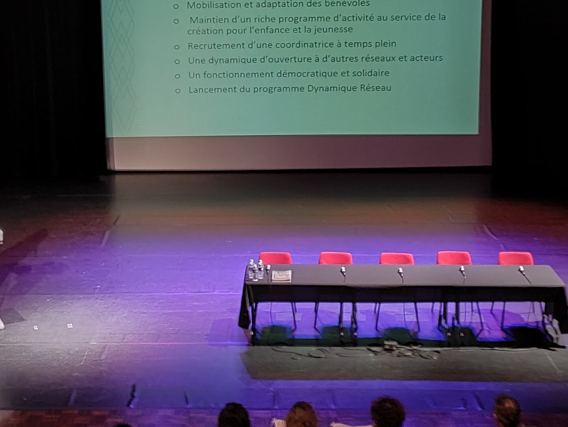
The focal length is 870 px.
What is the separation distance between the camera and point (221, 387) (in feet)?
21.2

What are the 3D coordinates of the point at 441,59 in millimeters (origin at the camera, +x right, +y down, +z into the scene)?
(1932, -1899, 10762)

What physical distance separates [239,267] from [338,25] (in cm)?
345

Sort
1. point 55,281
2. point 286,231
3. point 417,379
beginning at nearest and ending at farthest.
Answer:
point 417,379 → point 55,281 → point 286,231

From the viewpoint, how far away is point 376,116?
10.9m

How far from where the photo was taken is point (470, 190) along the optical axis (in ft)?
38.7

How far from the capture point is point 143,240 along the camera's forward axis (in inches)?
384

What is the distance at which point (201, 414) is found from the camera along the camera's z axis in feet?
20.0

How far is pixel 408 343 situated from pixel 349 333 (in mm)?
476

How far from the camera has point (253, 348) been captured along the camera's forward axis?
713 centimetres

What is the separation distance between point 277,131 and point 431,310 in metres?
3.89

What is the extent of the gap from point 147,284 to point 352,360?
241 cm

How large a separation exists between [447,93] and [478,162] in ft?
3.94

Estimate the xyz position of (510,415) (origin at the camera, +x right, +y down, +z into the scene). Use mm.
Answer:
(1138, 1003, 4654)

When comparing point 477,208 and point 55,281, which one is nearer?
point 55,281

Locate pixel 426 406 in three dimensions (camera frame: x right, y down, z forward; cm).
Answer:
(97, 131, 628)

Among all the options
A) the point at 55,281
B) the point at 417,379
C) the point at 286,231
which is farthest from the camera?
the point at 286,231

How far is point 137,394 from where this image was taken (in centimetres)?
633

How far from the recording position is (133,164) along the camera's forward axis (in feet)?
38.5

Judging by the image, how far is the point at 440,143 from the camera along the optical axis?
37.8 ft

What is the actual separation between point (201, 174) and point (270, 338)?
5.44 meters
